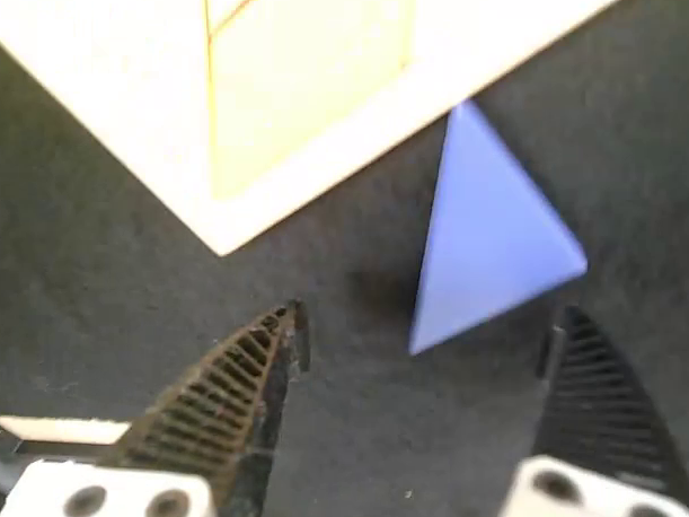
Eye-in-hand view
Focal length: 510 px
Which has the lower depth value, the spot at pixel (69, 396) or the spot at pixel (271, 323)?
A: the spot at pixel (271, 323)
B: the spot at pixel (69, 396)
A: the spot at pixel (271, 323)
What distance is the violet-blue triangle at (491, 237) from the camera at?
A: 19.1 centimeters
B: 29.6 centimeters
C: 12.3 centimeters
C: 12.3 centimeters
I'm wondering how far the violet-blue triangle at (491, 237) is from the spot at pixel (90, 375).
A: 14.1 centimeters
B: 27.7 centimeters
A: 14.1 centimeters
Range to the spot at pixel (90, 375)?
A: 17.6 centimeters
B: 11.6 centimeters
A: 17.6 centimeters
